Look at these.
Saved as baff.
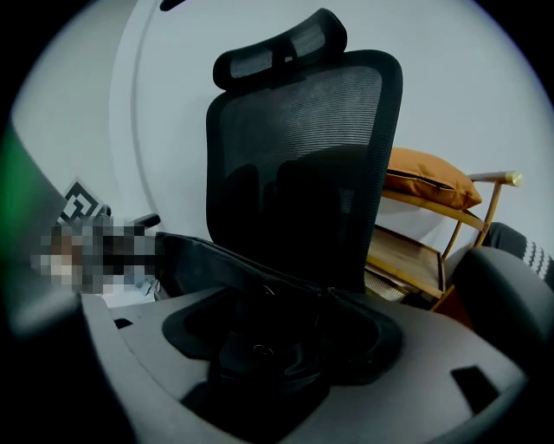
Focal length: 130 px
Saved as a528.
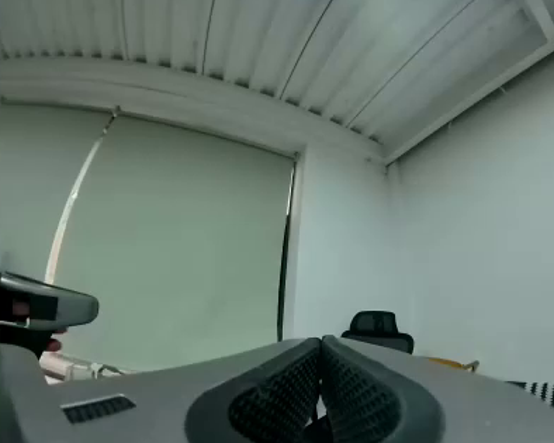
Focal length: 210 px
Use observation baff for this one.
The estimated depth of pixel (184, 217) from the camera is 47.0 centimeters.
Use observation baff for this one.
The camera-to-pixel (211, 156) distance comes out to 36.2 centimeters.
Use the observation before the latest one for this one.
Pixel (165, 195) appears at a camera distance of 40.4 centimeters.
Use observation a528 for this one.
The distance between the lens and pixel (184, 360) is 145.6 centimeters.
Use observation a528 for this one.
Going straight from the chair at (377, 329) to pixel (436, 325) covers 67.2 centimeters.
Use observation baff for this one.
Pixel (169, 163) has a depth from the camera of 37.7 centimeters.
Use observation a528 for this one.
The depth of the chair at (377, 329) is 135.9 centimeters.
